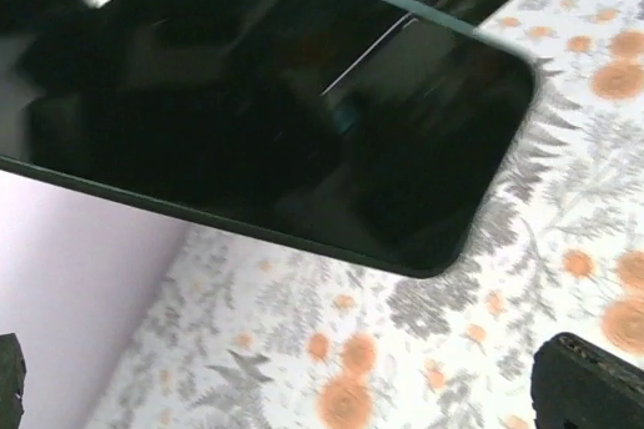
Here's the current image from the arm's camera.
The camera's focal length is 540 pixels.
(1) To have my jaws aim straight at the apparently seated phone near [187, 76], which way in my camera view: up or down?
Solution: up
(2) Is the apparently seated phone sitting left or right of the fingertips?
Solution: left
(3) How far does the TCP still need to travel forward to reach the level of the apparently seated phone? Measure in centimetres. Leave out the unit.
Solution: 5.7
